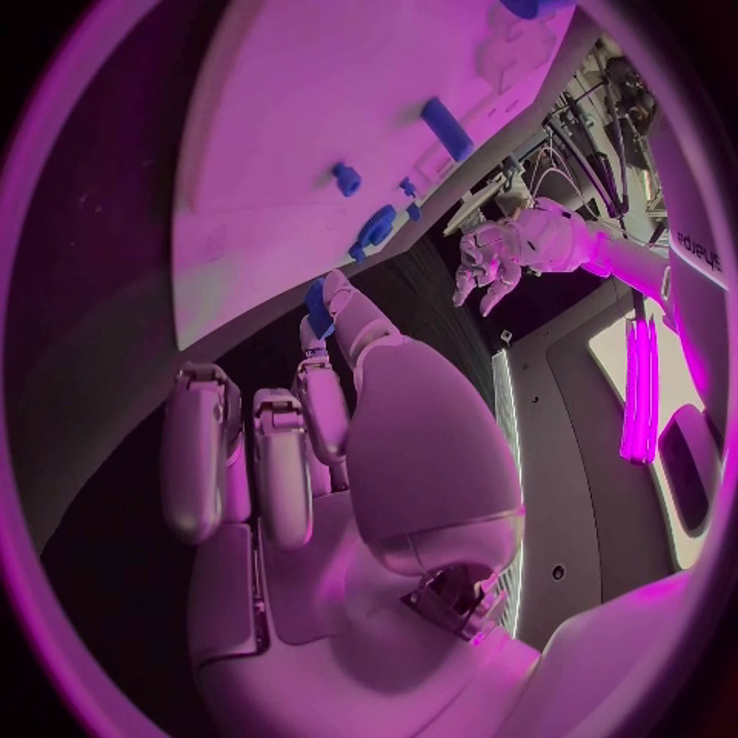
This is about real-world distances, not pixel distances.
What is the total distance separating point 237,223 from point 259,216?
0.01 m

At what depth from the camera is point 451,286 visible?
7.719 feet

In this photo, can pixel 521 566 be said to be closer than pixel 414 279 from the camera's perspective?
Yes

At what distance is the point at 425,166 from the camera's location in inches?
7.29

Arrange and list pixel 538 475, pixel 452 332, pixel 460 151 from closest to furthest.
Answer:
1. pixel 460 151
2. pixel 538 475
3. pixel 452 332

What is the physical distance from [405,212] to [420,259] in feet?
6.04

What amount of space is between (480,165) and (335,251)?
0.43 meters

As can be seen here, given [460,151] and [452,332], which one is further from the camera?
[452,332]

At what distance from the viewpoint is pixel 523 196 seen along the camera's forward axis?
1.10m

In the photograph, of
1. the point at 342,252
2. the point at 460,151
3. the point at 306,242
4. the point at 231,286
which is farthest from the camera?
the point at 342,252

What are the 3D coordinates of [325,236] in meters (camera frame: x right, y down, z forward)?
(-0.039, -0.107, 0.190)

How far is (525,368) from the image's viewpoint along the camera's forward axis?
209.8cm

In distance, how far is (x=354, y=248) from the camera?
27.1 cm

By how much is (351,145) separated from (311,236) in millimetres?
92

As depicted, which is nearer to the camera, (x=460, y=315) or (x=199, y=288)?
(x=199, y=288)

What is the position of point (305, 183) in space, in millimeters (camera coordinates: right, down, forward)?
(-31, -78, 90)

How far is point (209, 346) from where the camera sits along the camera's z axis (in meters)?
0.18

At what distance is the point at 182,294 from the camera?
0.303 ft

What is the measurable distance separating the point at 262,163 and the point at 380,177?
0.13 m

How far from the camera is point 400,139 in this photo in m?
0.11

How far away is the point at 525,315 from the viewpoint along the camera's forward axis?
92.67 inches

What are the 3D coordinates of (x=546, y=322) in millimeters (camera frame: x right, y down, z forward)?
(2544, -526, 2198)

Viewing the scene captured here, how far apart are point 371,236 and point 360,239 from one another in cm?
1.5
